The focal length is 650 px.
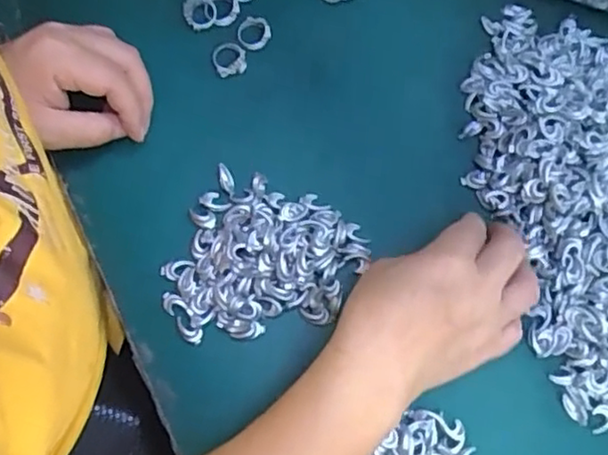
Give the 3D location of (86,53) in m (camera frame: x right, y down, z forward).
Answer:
(-0.129, -0.103, 0.386)

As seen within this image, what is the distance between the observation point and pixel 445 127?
0.446m

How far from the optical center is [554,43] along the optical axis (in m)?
0.442

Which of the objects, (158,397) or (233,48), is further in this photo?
(233,48)

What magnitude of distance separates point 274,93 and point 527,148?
0.562ft

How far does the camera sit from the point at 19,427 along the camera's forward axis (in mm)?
255

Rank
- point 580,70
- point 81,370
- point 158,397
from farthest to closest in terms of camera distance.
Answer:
point 580,70, point 158,397, point 81,370

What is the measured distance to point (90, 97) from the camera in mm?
390

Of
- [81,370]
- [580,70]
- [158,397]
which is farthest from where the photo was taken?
[580,70]

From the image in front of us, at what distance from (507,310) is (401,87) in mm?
176

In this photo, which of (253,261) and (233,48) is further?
(233,48)

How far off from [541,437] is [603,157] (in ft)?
0.585

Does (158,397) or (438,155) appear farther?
(438,155)

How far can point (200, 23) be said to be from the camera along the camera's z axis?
1.465 ft

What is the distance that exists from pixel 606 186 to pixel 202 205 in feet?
0.829

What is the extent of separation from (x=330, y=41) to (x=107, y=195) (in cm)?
18.8

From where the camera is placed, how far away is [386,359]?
0.339 meters

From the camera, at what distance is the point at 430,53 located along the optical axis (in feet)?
1.507

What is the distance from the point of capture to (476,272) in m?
0.359

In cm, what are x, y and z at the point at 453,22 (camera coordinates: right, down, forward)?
(10.6, -14.6, 46.2)

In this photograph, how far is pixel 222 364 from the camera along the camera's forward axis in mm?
399

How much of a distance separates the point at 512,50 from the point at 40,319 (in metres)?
0.342

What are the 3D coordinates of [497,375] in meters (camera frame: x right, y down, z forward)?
(0.119, 0.092, 0.401)
